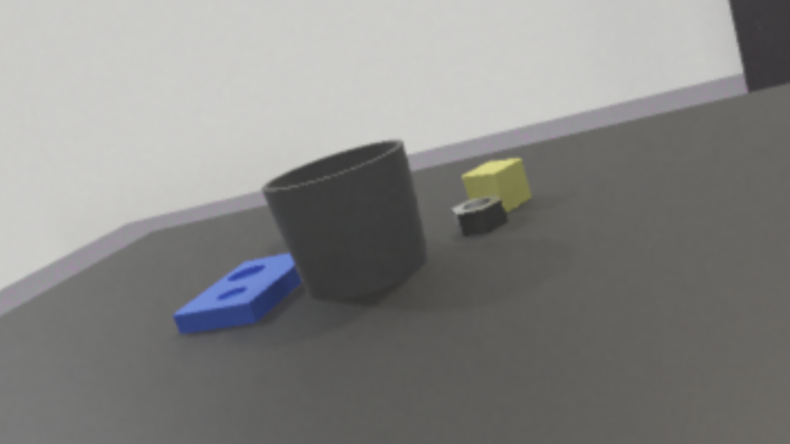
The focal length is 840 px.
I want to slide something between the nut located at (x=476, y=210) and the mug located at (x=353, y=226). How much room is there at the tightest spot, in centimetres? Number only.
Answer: 2.7
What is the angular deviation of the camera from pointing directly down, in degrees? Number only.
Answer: 77
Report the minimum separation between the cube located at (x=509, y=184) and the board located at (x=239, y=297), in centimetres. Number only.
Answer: 12.0
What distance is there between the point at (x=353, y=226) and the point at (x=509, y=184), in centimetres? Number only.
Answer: 14.9
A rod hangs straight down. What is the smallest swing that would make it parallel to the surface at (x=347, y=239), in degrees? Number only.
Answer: 5
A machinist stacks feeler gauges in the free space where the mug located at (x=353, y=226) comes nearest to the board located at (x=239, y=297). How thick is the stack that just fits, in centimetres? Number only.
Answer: 1.3
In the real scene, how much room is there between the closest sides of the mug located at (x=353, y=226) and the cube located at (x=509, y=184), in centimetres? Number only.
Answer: 6.1
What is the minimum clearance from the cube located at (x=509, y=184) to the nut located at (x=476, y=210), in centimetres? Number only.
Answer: 0.7
